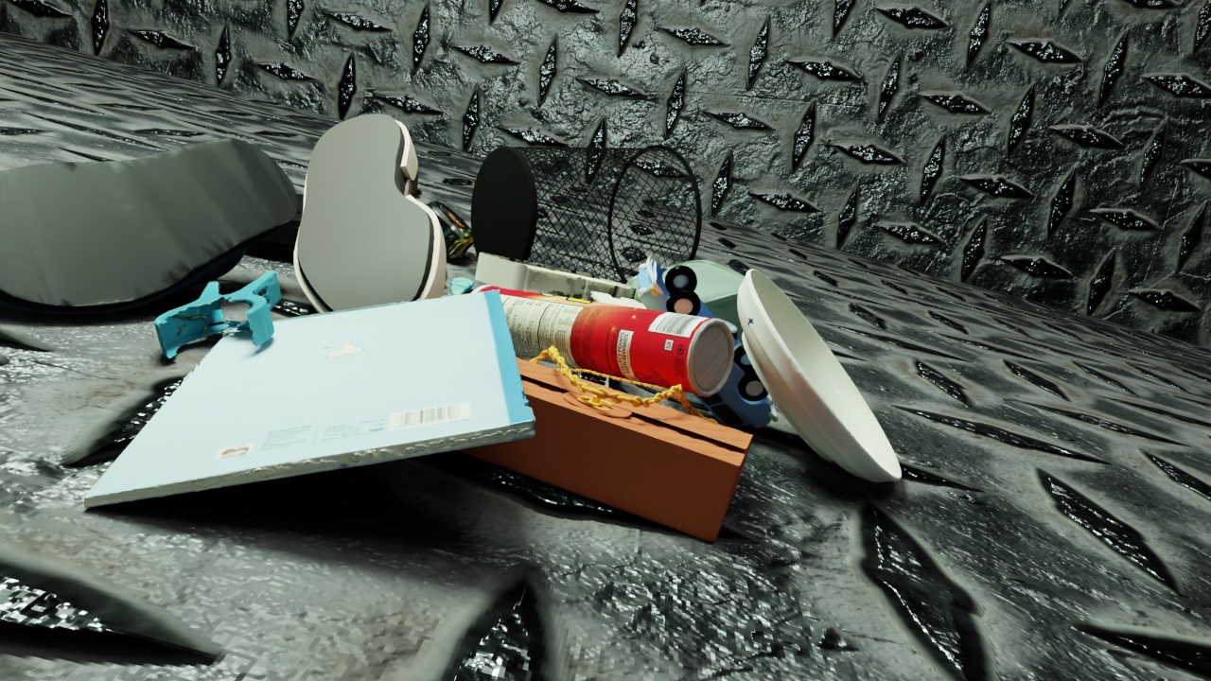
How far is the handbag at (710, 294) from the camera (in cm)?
88.2
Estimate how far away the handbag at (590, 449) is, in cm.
51.5
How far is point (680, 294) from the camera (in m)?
0.614
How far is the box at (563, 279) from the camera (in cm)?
83.3
